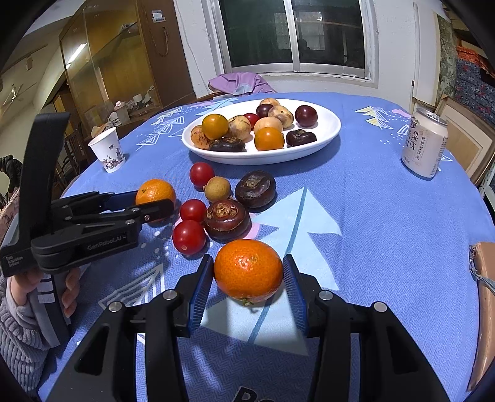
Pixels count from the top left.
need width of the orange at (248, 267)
To grasp the orange at (248, 267), the gripper must open about 43 mm.
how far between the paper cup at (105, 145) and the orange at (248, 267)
The paper cup at (105, 145) and the orange at (248, 267) sit about 379 mm from each other.
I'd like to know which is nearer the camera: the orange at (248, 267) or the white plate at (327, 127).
Comparing the orange at (248, 267) with the white plate at (327, 127), the nearer to the camera is the orange.
